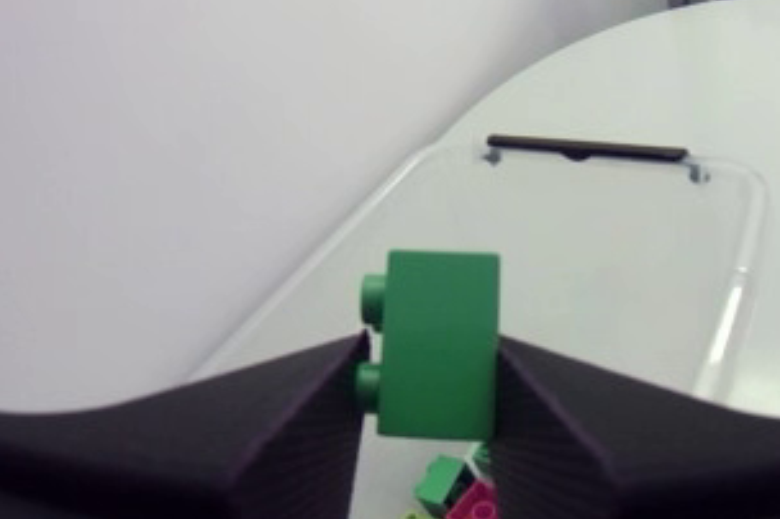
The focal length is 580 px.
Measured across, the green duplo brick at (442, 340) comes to 0.019 metres.
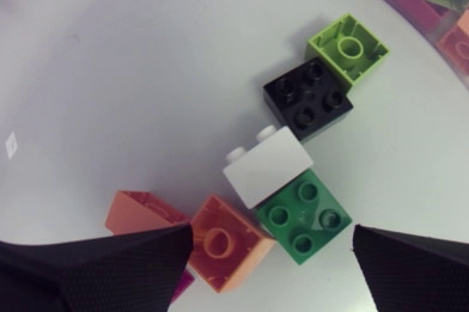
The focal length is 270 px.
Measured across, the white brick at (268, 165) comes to 0.019 metres.
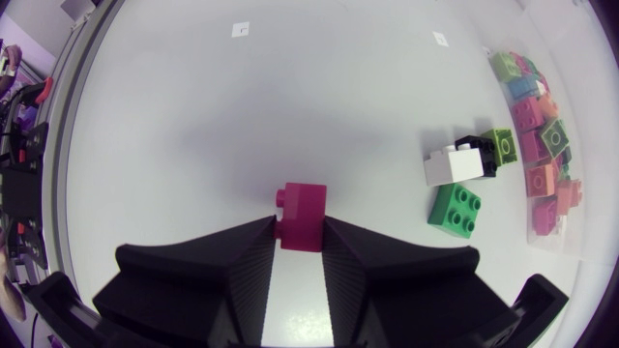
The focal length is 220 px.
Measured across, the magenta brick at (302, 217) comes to 0.021 metres.
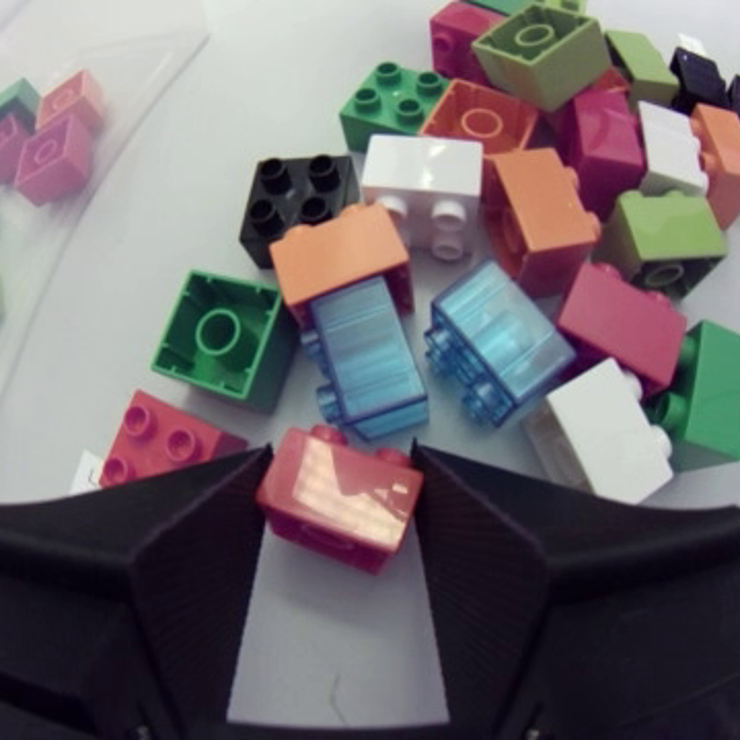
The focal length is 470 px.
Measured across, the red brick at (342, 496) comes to 0.030 metres.
